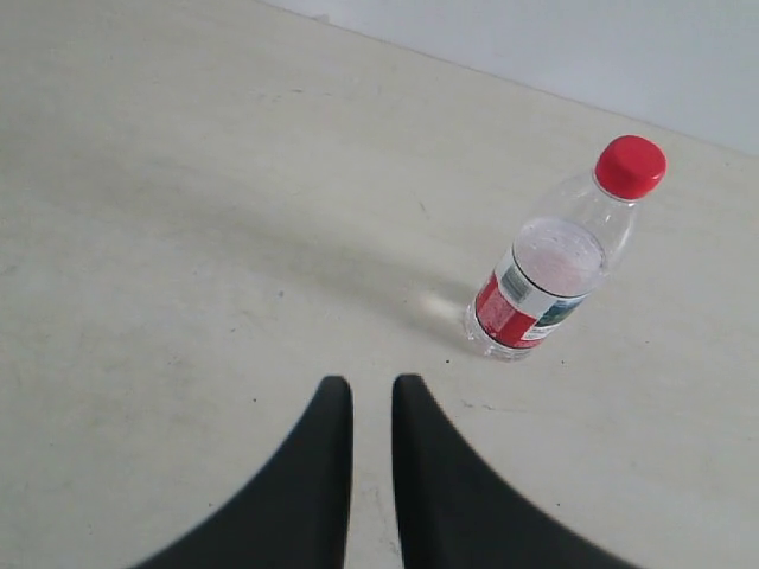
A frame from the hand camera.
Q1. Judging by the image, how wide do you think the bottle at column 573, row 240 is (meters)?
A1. It measures about 0.060 m.

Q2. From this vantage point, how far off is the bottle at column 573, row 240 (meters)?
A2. It's roughly 0.362 m from the lens.

